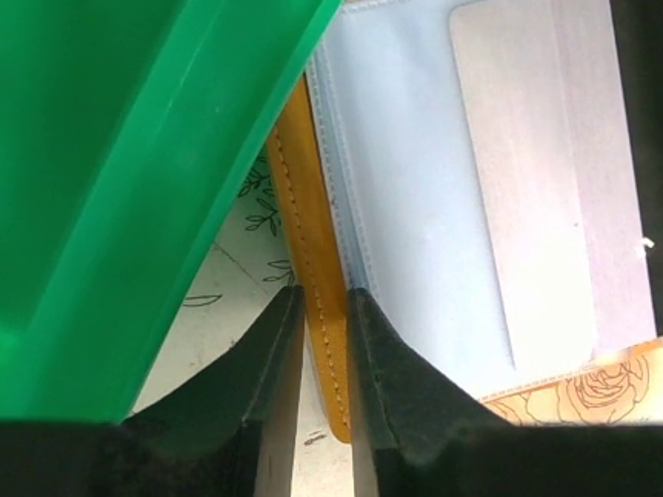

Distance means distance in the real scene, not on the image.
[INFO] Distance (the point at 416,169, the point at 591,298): 0.05 meters
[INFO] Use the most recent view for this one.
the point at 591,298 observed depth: 0.15 meters
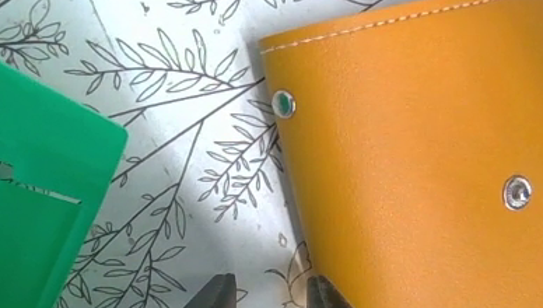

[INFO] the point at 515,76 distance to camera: 0.15 meters
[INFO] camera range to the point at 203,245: 0.15 meters
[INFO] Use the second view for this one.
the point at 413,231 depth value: 0.15 meters
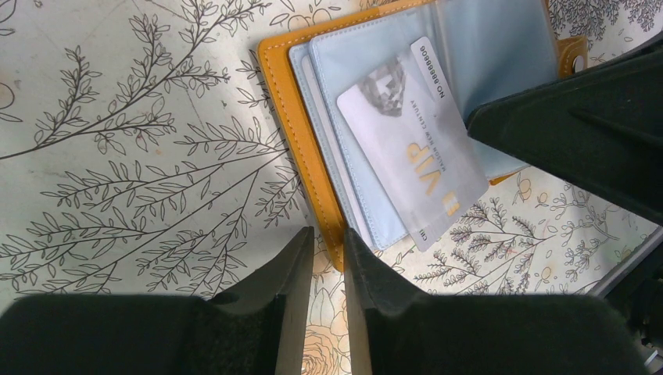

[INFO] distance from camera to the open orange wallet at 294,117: 0.13 meters
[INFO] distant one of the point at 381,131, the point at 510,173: the point at 510,173
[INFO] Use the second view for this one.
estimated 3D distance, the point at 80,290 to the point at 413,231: 0.08 meters
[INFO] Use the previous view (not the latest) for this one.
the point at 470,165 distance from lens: 0.15 meters
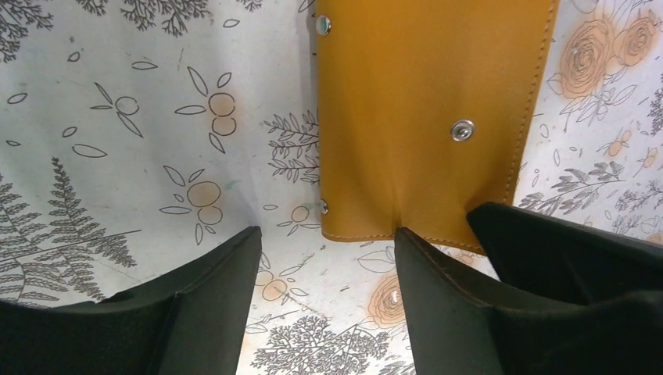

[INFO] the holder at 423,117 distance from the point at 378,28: 0.04 meters
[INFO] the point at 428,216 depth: 0.15 meters
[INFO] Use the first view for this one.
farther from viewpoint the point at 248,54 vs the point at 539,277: the point at 539,277
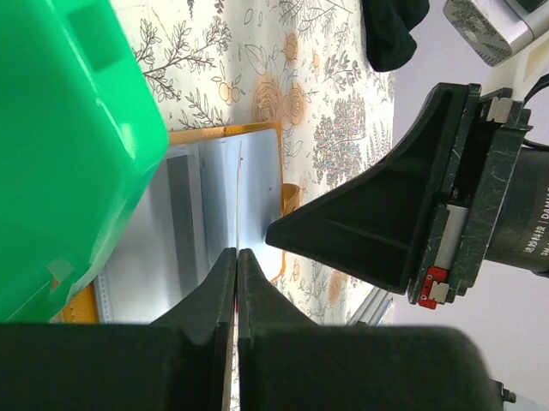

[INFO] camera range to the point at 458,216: 0.16 meters
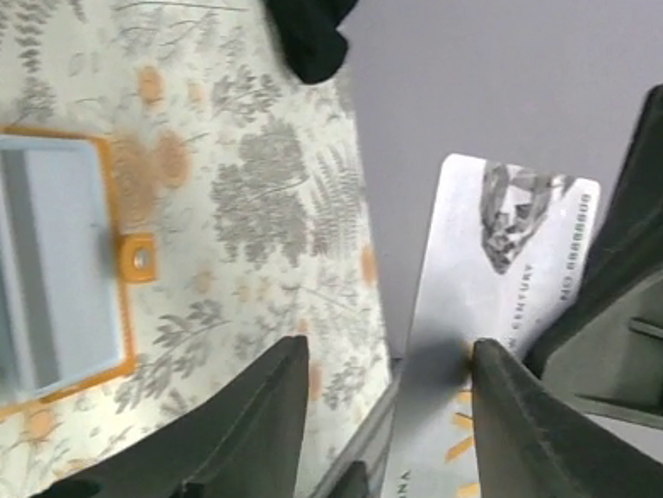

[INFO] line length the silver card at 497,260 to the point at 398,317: 0.63 meters
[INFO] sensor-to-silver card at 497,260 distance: 0.14 meters
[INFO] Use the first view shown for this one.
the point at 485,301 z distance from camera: 0.15 meters
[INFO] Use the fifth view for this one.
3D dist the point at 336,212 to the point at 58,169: 0.16 meters
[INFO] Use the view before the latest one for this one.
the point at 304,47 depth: 0.28 meters
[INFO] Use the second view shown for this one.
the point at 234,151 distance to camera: 0.15 meters
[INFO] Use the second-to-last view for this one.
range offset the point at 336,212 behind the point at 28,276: 0.13 meters
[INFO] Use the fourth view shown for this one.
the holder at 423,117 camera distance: 0.13 meters
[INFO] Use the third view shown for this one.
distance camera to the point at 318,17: 0.14 meters
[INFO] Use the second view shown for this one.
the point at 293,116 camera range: 0.14 meters
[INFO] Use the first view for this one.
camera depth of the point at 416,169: 0.14 meters
